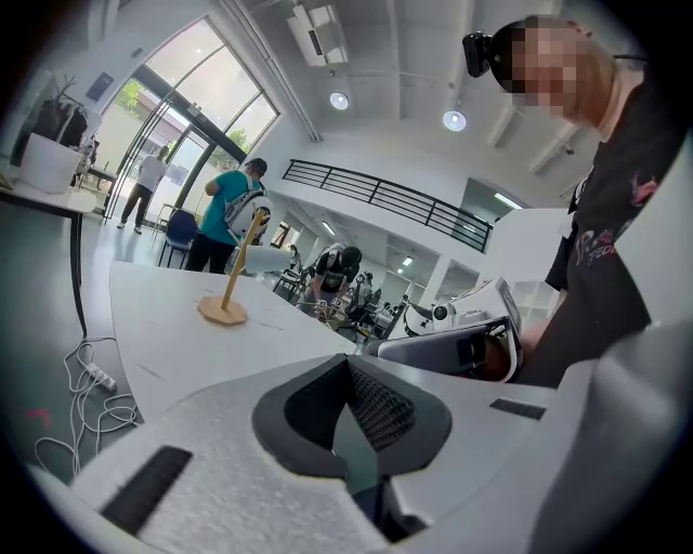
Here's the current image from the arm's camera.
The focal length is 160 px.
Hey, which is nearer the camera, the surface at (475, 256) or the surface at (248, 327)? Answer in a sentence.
In this photo, of the surface at (475, 256) and the surface at (248, 327), the one closer to the camera is the surface at (248, 327).
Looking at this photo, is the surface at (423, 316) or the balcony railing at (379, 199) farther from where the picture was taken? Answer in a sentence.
When the surface at (423, 316) and the balcony railing at (379, 199) are compared by camera distance, the farther is the balcony railing at (379, 199).
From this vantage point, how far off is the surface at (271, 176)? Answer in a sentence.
The camera sees the surface at (271, 176) at a depth of 4.28 meters.
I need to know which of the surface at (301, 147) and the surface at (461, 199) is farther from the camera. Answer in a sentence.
As for the surface at (301, 147) and the surface at (461, 199), the farther away is the surface at (301, 147).
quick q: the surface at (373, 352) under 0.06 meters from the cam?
No
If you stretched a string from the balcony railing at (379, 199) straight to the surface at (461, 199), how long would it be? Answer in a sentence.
The distance of the balcony railing at (379, 199) from the surface at (461, 199) is about 2.09 meters.
